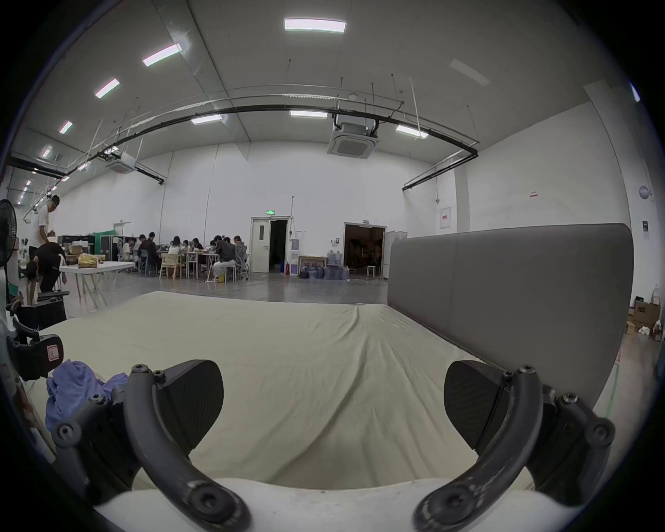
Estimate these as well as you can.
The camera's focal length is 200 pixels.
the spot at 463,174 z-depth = 21.4 ft
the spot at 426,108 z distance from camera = 13.2 ft
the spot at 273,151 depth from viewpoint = 22.2 ft
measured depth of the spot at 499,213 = 16.5 ft
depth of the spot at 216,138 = 19.6 ft
